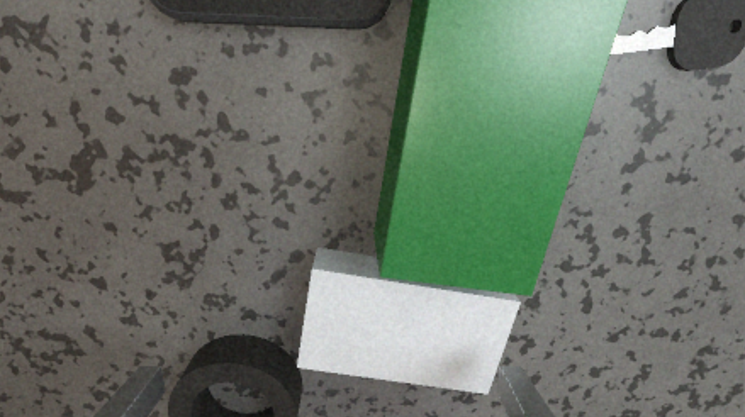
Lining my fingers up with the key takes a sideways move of 12 centimeters right.
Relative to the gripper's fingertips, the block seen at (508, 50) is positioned 4 centimeters right, 10 centimeters up and 0 centimeters back.
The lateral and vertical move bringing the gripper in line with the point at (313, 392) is 1 centimeter left and 4 centimeters down.
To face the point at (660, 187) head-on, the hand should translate 12 centimeters right and 5 centimeters up.
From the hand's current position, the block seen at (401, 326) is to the right.
